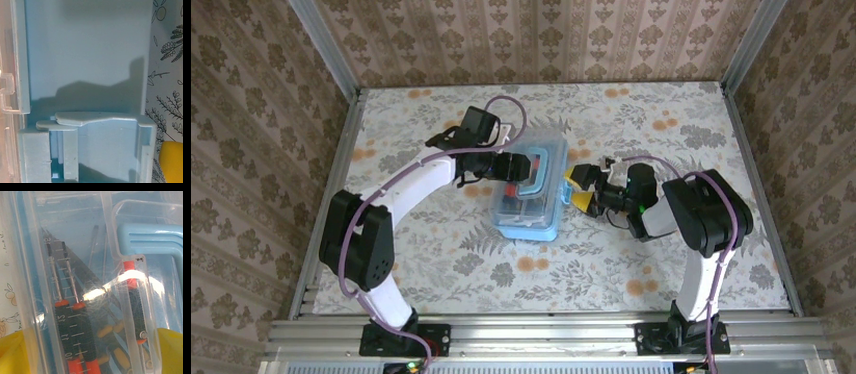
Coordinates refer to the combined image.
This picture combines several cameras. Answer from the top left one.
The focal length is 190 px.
teleop check: sideways distance from claw to the blue latch at (88, 152)? Use inches. 0.4 inches to the right
How far does the blue latch at (88, 152) lie from the point of view of this shot? Use inches. 3.4 inches
